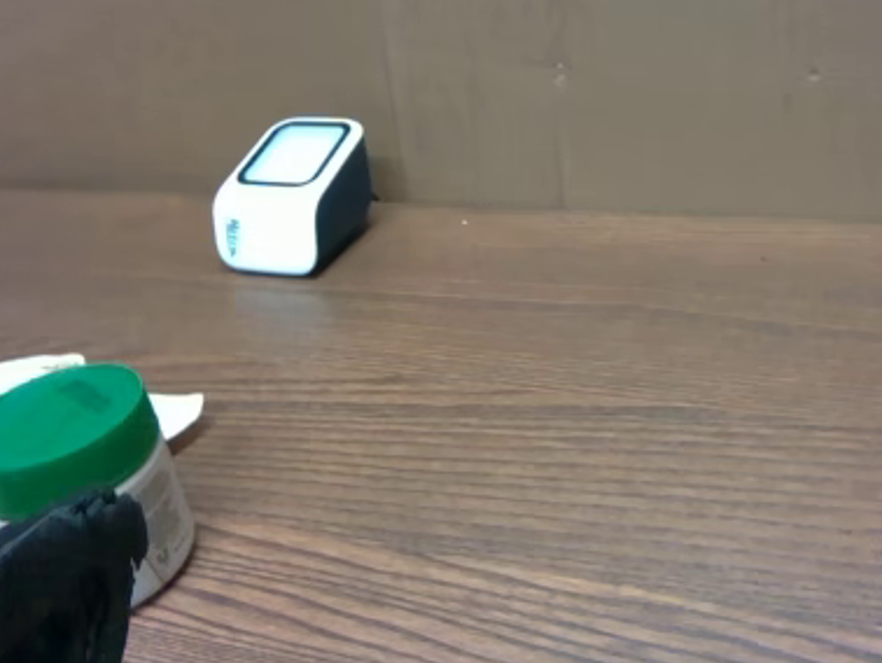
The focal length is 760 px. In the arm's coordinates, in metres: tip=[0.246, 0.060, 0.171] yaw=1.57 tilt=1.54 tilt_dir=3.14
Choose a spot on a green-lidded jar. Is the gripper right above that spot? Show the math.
Green-lidded jar: pixel (59, 440)
Going straight down, the gripper lands: below the picture
Offset right in the picture ≈ -0.181 m
Offset up in the picture ≈ 0.148 m
Picture right, in the arm's axes = (cos(yaw), sin(yaw)) = (cos(1.57), sin(1.57)) = (0.001, 1.000)
Picture up, in the arm's axes = (-sin(yaw), cos(yaw)) = (-1.000, 0.001)
Move = offset right · picture right + offset up · picture up = -0.181 · (0.001, 1.000) + 0.148 · (-1.000, 0.001) = (-0.148, -0.181) m
New position = tip + move = (0.246, 0.060) + (-0.148, -0.181) = (0.098, -0.121) m
Distance to move = √((-0.148)² + (-0.181)²) = 0.234 m
Lined up (within 0.02 m)? 0.234 ≥ 0.02, so no
